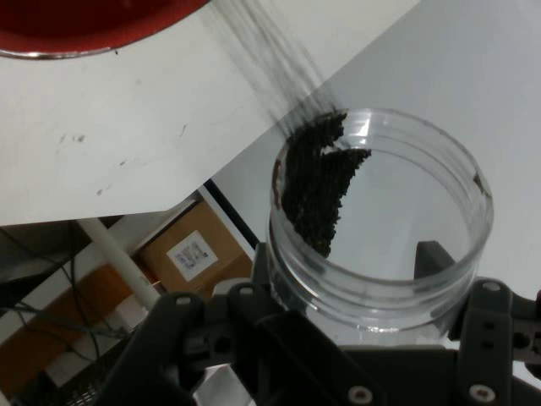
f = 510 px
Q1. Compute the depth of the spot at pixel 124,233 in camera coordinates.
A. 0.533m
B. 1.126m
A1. B. 1.126m

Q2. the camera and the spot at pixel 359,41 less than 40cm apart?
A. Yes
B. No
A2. B. No

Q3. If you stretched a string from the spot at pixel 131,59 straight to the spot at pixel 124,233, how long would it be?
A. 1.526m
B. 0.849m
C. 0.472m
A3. B. 0.849m

